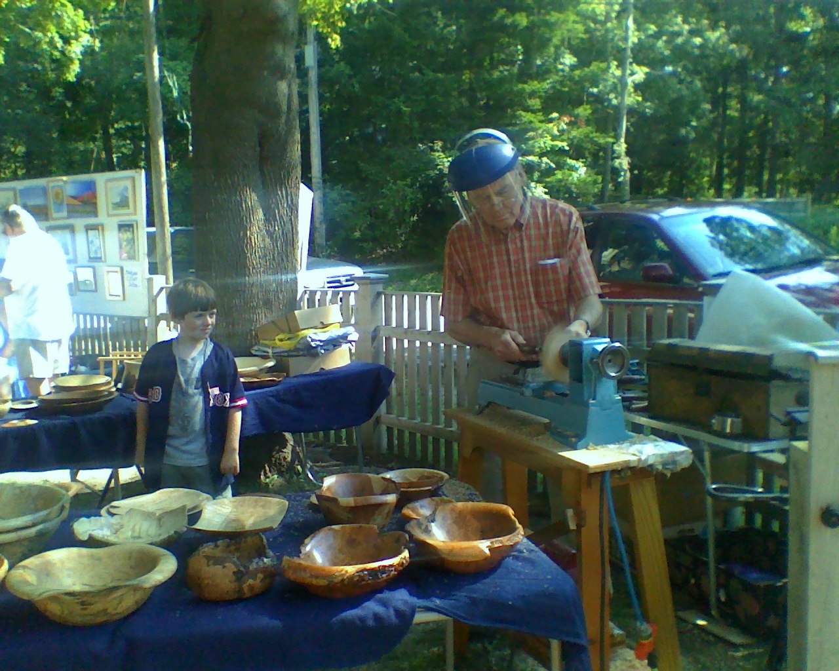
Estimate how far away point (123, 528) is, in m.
1.87
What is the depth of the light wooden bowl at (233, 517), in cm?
196.7
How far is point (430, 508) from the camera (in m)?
1.96
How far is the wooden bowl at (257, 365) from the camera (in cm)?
408.6
